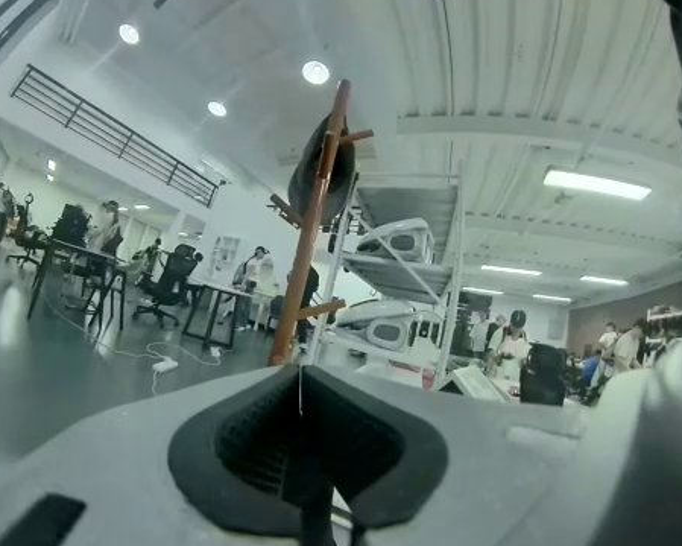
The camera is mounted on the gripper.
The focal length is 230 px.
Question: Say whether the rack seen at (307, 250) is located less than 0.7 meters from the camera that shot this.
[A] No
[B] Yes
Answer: B

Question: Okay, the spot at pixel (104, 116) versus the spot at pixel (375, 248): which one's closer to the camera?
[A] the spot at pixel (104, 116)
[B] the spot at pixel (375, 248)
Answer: B

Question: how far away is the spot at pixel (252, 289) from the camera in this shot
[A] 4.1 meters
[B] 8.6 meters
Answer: A

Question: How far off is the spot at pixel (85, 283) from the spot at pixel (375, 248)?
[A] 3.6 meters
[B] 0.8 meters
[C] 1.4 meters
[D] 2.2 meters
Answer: A

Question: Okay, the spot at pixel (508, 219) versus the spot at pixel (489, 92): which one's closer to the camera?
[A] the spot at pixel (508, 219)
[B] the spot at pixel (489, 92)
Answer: B

